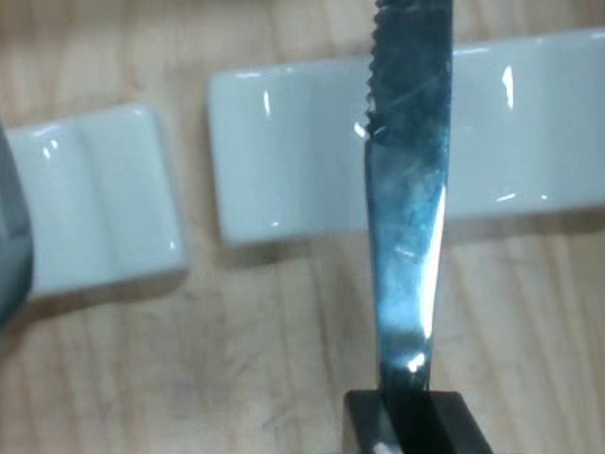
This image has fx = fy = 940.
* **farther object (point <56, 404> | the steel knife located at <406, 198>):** point <56, 404>
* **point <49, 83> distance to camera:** 10 inches
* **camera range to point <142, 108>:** 10 inches
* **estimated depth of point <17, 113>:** 10 inches
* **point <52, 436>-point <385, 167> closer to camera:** point <385, 167>
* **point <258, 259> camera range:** 10 inches
